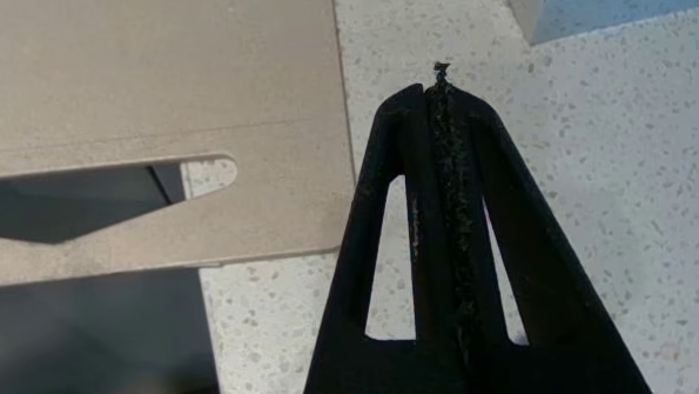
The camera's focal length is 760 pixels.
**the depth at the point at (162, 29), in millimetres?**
361

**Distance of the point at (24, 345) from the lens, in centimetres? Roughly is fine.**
72

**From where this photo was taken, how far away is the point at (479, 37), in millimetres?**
361

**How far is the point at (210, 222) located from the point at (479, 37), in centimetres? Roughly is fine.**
15

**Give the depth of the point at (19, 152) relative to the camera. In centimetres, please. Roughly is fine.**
34

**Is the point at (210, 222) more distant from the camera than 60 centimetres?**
No

